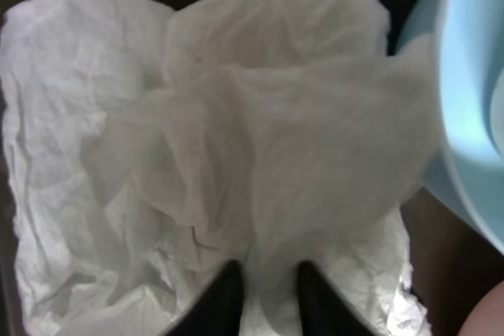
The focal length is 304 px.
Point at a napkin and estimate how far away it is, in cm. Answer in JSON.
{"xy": [208, 160], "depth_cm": 9.6}
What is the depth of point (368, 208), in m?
0.097
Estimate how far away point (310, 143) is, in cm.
9.4
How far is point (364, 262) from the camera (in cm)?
10.1
